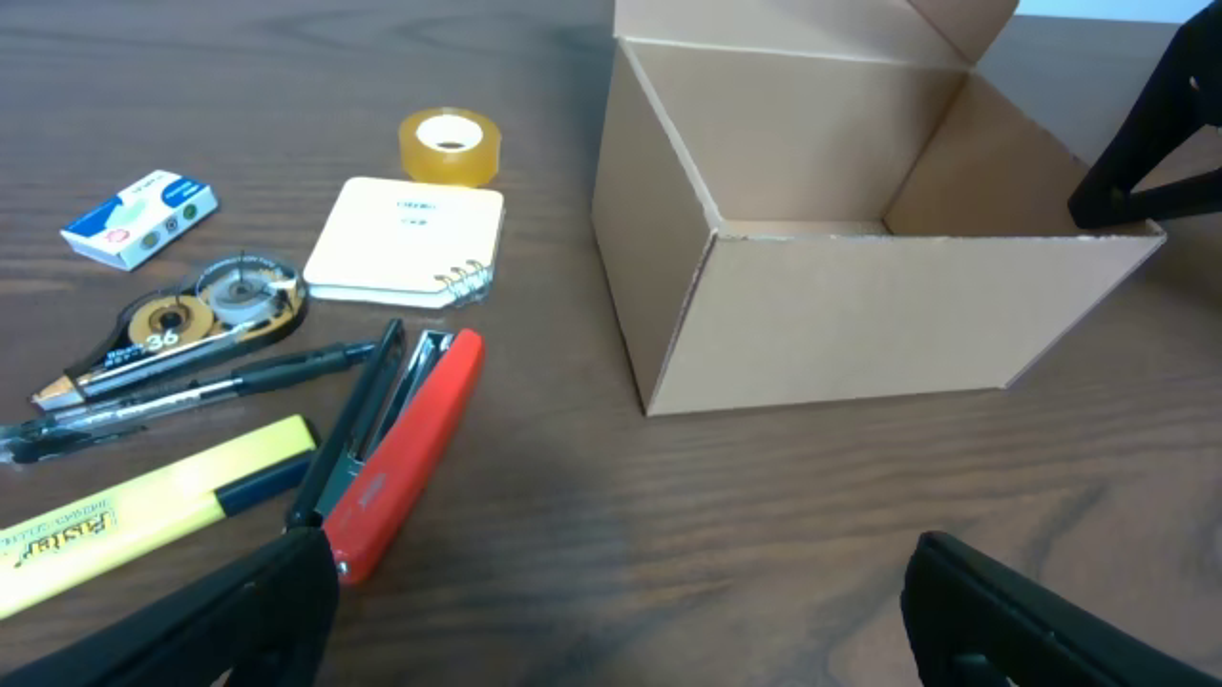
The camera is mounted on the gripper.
> Does a 1.6 inches opening suffice to grasp the notebook @ column 405, row 250 across its width? Answer yes or no.
no
> Which sits further from the lens, the notebook @ column 405, row 250 or the yellow marker @ column 69, row 544? Reply in plain English.
From the camera's viewpoint, the farther of the yellow marker @ column 69, row 544 and the notebook @ column 405, row 250 is the notebook.
